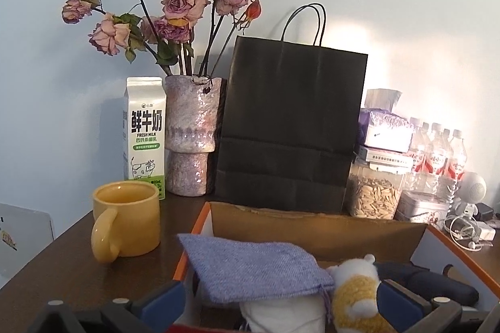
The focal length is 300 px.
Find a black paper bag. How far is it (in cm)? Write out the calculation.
Position in the image: (292, 133)
Edges: (222, 116), (358, 138)
Apparent size = sqrt((358 - 222)^2 + (138 - 116)^2) = 138 px
Actual size ≈ 25.6 cm
Depth = focal length * actual size / apparent size = 300 * 25.6 / 138 = 55.7 cm
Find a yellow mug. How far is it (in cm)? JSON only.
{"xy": [127, 217], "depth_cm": 33.2}
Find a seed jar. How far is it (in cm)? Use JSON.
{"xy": [376, 193], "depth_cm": 57.7}
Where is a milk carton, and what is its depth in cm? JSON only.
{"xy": [145, 133], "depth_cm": 48.3}
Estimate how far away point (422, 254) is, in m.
0.412
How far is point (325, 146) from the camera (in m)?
0.550
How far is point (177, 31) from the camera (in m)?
0.402
